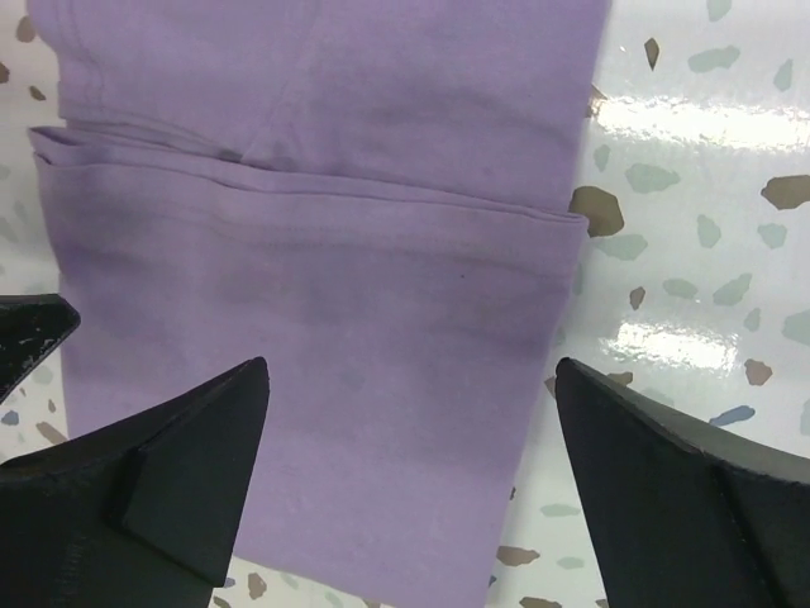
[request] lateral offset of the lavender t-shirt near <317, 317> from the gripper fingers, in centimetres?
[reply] left by 4.2 centimetres
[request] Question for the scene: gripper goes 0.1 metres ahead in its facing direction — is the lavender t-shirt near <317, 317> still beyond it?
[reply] no
